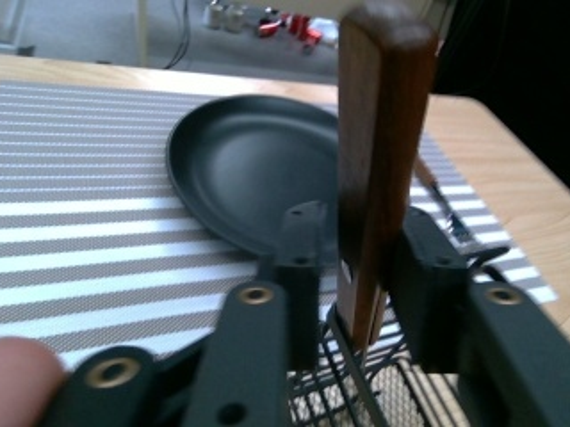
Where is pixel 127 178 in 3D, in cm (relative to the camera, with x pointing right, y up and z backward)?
(-12.3, 2.7, -31.7)

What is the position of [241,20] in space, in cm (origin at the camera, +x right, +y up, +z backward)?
(-22.9, 103.5, -209.3)

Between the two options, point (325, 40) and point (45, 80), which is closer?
point (45, 80)

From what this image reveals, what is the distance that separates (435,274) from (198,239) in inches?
9.34

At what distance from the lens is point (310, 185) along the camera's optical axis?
34.8 centimetres

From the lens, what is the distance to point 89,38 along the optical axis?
1.689 meters

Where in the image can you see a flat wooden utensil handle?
[380, 152]

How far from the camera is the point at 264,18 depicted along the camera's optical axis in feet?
7.240

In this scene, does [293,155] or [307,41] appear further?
[307,41]

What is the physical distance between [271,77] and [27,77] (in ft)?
5.148

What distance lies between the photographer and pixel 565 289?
13.74 inches

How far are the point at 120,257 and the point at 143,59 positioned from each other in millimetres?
1558

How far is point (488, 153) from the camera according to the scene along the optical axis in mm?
492

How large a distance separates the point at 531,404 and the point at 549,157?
1.378 m

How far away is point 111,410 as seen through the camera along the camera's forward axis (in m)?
0.054

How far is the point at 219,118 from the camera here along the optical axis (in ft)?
1.203

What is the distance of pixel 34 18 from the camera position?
1.690 metres

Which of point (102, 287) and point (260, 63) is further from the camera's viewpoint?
point (260, 63)
